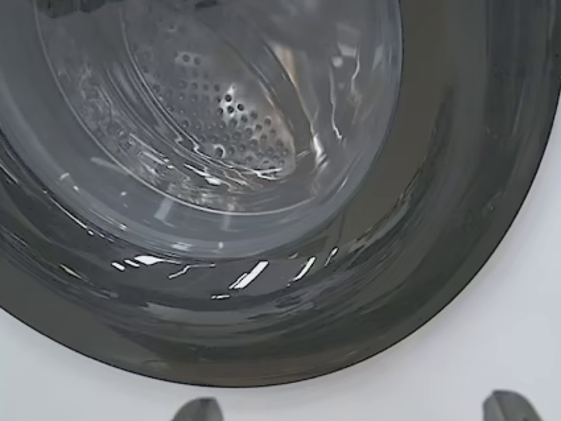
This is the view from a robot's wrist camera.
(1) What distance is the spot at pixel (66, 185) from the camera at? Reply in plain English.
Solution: I'd say 21.4 inches.
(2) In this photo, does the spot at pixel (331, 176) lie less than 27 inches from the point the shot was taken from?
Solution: yes
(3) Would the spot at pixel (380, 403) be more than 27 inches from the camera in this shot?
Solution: no
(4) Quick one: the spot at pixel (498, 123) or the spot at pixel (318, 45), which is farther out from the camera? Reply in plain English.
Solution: The spot at pixel (318, 45) is the more distant one.
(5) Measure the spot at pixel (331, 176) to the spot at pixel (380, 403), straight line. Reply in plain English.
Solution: About 8.0 inches.
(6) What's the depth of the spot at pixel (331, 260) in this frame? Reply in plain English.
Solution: Somewhere near 19.1 inches.
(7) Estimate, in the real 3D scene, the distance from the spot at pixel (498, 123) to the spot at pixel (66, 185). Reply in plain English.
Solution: About 13.1 inches.
